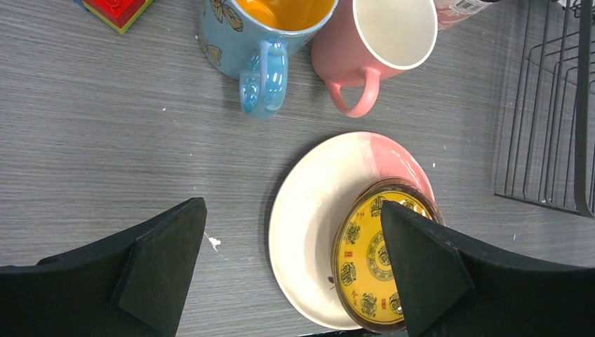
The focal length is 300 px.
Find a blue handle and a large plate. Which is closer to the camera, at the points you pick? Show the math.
Blue handle: pixel (263, 75), depth ≈ 19.6 cm
Large plate: pixel (360, 157), depth ≈ 32.8 cm
Comparison: 19.6 < 32.8
Closer: blue handle
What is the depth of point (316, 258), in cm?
31.4
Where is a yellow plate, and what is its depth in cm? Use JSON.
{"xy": [362, 272], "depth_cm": 30.9}
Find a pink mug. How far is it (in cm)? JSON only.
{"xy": [385, 36], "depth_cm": 28.1}
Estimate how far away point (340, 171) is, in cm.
32.0
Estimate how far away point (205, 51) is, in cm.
26.2
